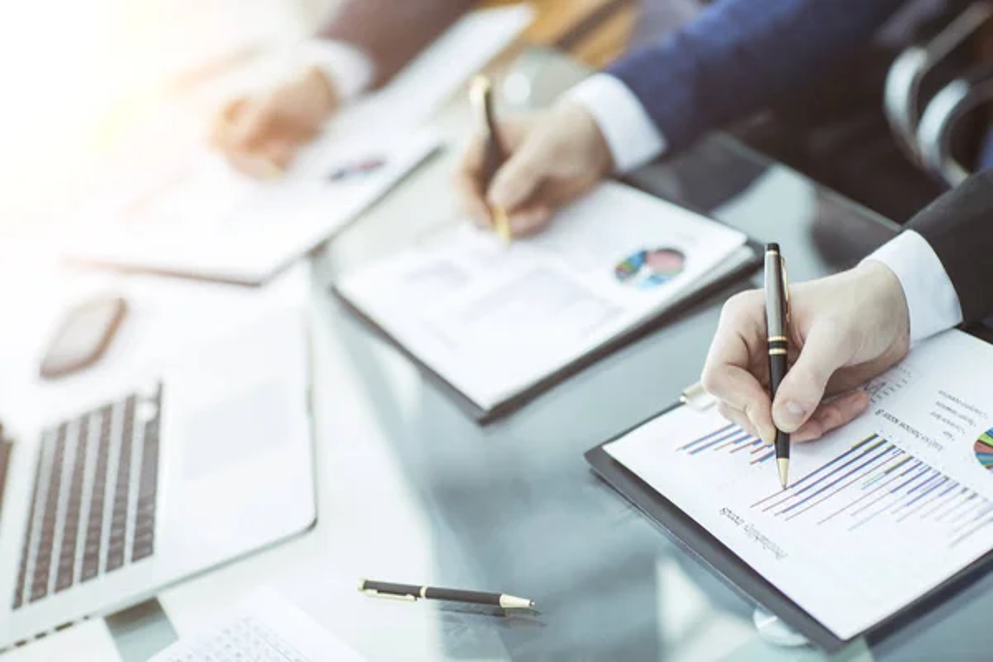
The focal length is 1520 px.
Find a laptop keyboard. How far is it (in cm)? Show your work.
Location: (91, 497)
Opposite edges: (17, 608), (156, 384)
Apparent size = sqrt((156 - 17)^2 + (608 - 384)^2) = 264 px
Physical size ≈ 19.7 cm
Depth = focal length * physical size / apparent size = 1520 * 19.7 / 264 = 113.4 cm
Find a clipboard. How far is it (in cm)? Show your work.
Location: (571, 366)
Opposite edges: (426, 376), (760, 263)
Apparent size = sqrt((760 - 426)^2 + (376 - 263)^2) = 353 px
Physical size ≈ 25.4 cm
Depth = focal length * physical size / apparent size = 1520 * 25.4 / 353 = 109.4 cm
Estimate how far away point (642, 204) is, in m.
1.236
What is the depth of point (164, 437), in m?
1.180
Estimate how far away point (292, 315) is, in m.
1.287
